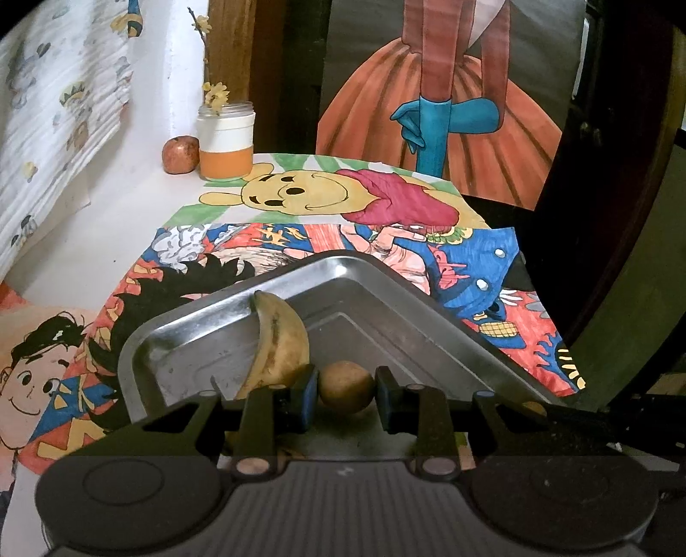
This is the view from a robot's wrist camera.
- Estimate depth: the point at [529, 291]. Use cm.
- 26.4 cm.
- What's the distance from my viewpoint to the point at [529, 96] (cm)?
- 54.1 cm.
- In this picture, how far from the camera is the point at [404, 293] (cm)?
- 22.8 cm.
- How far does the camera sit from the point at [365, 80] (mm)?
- 564 mm.
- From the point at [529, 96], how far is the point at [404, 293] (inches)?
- 26.9 in.
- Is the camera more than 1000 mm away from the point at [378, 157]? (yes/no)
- No.
